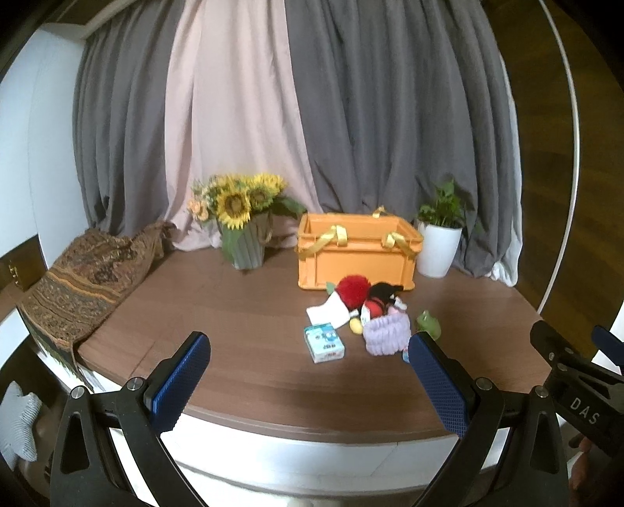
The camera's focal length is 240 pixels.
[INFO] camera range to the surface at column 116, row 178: 0.66 m
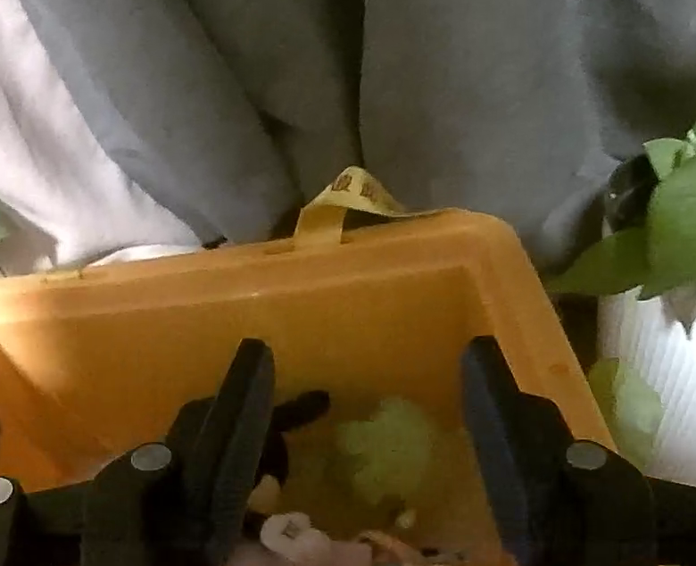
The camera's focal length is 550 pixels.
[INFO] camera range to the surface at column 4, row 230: 0.30 m
